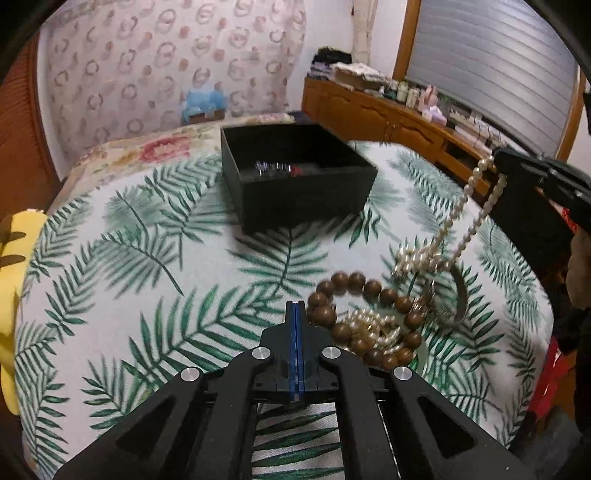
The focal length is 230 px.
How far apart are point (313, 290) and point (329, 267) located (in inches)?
1.04

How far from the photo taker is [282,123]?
0.811 ft

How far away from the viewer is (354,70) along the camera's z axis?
1.258 metres

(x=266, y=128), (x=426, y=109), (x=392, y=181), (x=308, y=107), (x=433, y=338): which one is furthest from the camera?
(x=308, y=107)

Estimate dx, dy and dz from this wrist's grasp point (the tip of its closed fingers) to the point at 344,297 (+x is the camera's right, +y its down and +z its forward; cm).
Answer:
(3.8, 0.0, 3.6)

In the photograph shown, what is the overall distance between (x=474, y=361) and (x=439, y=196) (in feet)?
0.848

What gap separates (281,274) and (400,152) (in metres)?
0.379

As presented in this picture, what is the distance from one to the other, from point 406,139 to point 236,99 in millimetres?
1466

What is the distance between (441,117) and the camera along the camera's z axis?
1030mm

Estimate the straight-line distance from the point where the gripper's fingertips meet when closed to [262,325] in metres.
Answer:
0.030

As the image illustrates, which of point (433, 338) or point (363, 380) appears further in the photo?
point (433, 338)

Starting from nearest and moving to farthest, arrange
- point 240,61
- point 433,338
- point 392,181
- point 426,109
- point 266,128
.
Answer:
point 433,338
point 266,128
point 392,181
point 426,109
point 240,61

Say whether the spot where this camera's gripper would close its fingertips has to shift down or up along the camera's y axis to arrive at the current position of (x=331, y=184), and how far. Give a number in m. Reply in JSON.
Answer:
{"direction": "up", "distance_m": 0.092}

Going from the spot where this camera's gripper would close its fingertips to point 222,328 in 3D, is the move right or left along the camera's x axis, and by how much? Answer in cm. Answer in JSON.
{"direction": "left", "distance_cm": 4.8}

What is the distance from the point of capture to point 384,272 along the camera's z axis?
188mm

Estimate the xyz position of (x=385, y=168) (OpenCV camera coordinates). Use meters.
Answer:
(0.143, -0.132, 0.324)

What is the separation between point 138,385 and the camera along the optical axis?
3.97 inches

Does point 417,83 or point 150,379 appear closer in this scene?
point 150,379

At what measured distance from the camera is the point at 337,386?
0.216ft

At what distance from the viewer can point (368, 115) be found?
4.509ft

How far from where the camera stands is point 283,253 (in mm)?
187

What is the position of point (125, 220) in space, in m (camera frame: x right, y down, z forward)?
(-0.177, -0.032, 0.188)

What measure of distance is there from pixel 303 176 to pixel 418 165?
320 mm

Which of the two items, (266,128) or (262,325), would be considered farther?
(266,128)

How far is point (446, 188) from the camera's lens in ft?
1.079

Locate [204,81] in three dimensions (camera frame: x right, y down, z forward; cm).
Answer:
(-76.6, -143.4, 140.3)

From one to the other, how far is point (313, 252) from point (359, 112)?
168.3 cm
